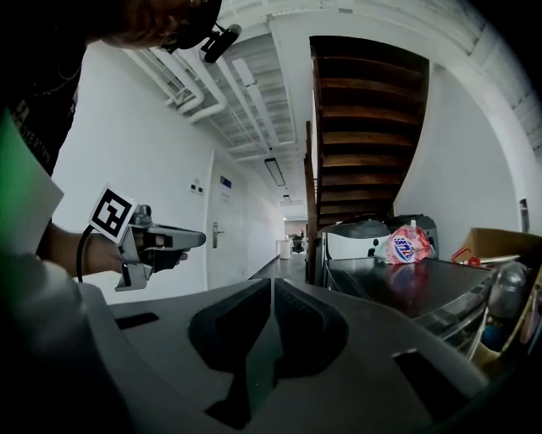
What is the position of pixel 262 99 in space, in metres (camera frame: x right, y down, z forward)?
(-0.098, -1.208, 1.033)

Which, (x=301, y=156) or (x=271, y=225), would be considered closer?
(x=301, y=156)

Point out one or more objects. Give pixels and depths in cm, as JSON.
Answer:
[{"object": "wooden staircase", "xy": [364, 127], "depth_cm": 103.5}]

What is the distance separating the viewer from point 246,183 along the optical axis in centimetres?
260.2

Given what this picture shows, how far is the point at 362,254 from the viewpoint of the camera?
763 mm

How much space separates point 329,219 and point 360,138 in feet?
4.416

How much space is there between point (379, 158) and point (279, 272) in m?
3.093

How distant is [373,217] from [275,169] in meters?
2.023

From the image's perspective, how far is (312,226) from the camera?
2.017 metres

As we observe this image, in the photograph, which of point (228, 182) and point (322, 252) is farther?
point (228, 182)

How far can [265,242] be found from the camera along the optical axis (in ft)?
12.043

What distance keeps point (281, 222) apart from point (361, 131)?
418.2cm

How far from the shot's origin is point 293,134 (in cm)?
159.4

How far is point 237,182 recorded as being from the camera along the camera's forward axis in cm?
223.2

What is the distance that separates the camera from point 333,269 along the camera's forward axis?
51.7cm

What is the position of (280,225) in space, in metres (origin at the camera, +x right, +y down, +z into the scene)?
(0.363, 0.318, 5.056)

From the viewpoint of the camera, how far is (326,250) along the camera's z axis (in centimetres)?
105.2

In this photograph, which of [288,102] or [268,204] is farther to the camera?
[268,204]
